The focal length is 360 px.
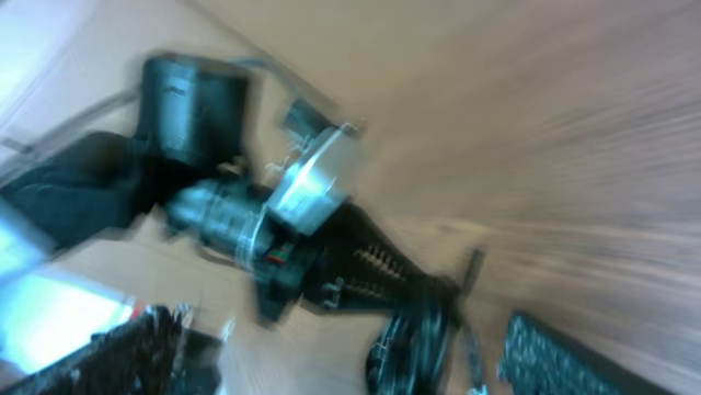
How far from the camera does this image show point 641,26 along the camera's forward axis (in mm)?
309

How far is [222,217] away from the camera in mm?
222

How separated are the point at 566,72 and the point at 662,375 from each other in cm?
27.7

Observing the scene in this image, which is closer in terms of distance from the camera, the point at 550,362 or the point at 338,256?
the point at 550,362

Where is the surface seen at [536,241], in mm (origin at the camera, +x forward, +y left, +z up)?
(302, -161, -39)

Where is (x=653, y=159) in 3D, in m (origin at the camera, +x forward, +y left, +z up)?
(0.254, -0.221, 0.026)

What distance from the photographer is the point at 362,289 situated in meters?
0.213

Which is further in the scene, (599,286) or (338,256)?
(599,286)

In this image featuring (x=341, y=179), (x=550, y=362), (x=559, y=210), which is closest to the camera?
(x=550, y=362)

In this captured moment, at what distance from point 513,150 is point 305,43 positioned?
2.018ft

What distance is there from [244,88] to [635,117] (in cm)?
29.8

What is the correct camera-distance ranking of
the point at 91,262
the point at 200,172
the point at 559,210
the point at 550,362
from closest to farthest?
the point at 550,362, the point at 200,172, the point at 559,210, the point at 91,262

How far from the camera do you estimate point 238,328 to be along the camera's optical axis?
0.817 m

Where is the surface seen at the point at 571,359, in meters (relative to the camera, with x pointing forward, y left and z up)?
(0.068, -0.043, -0.031)

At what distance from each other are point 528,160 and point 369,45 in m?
0.503

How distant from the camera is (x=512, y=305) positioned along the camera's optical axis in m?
0.294

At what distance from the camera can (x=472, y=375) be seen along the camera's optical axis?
295 mm

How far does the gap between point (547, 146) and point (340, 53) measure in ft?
1.902

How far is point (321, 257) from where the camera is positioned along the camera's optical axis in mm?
207

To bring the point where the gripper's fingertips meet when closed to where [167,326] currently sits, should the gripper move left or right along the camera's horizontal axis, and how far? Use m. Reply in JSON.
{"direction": "left", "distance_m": 0.043}

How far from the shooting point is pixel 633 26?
1.034ft

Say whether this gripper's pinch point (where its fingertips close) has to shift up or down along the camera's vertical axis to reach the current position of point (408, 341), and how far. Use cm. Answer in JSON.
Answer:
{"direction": "down", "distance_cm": 5.2}

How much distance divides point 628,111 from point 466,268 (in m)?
0.190

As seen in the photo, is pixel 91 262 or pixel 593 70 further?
pixel 91 262

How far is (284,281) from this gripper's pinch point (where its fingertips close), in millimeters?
117

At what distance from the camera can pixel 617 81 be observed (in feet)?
1.000

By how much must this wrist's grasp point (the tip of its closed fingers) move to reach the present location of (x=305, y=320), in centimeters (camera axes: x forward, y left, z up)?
(47.8, 6.8, -16.7)
